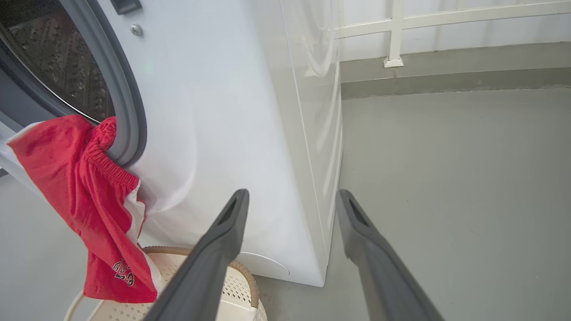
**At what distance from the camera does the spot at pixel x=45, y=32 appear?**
365 mm

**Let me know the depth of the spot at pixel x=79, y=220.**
288 mm

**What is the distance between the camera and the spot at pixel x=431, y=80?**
798 mm

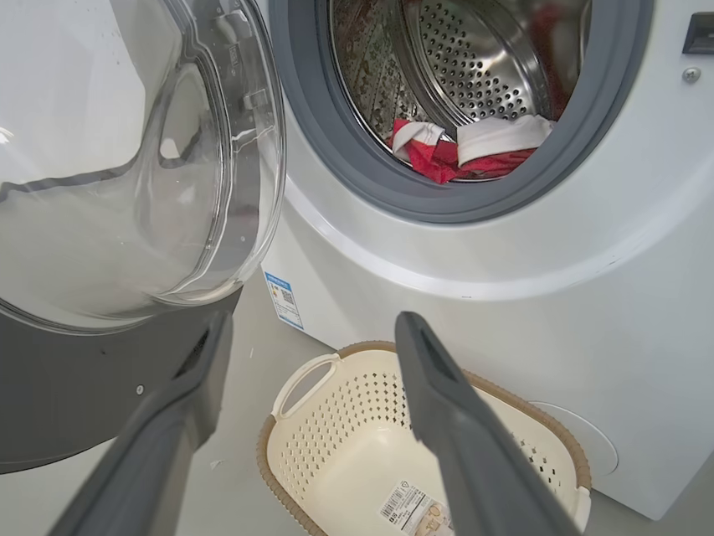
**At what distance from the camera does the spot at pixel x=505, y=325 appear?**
435 mm

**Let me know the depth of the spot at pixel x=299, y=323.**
740 mm

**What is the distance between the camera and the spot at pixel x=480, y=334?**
462 mm

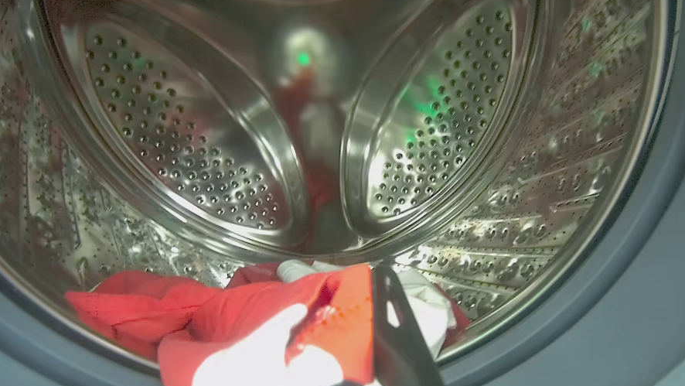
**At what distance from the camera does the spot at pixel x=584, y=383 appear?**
153 mm

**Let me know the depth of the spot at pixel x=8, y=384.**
171 mm

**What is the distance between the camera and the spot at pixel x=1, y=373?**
172 mm

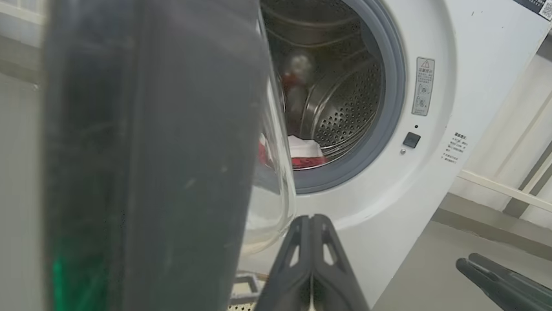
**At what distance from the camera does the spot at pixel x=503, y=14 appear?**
387 mm

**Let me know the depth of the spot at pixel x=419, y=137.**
481 mm

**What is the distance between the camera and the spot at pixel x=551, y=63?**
1232 mm

